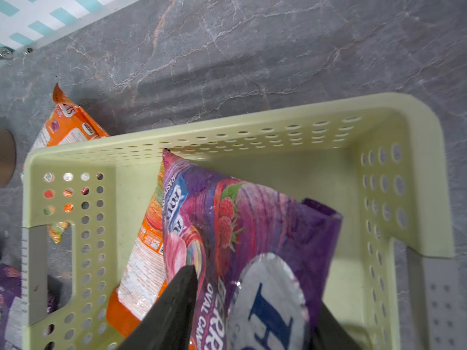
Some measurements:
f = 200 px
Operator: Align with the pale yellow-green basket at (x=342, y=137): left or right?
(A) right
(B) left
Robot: A
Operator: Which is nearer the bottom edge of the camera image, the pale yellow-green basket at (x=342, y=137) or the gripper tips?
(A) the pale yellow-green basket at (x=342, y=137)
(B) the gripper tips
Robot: B
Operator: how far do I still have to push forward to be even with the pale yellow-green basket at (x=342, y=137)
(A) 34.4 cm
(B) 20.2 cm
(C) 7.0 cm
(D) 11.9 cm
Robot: C
